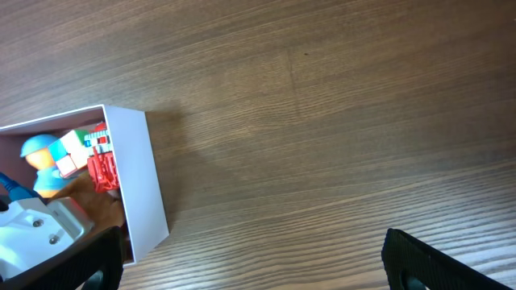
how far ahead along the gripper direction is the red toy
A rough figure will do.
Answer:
21 cm.
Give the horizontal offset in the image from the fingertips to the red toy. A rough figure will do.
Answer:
Left 19 cm.
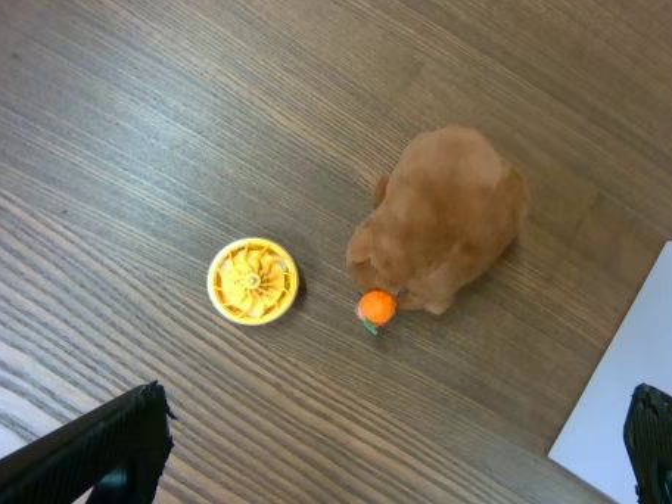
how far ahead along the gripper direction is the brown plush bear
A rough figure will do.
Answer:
15 cm.
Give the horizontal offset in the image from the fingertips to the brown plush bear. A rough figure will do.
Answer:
Right 2 cm.
